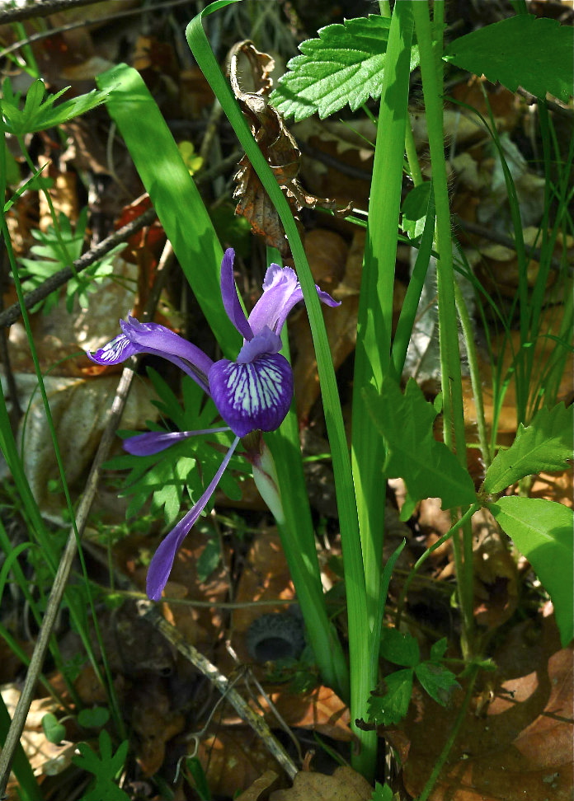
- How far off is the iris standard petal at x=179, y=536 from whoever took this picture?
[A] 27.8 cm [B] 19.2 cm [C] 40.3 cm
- B
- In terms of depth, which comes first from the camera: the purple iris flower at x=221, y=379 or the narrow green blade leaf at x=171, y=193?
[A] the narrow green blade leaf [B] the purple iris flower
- B
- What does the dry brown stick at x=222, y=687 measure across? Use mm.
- 4 mm.
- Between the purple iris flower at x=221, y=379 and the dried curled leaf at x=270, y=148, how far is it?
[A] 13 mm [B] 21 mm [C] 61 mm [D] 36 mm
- C
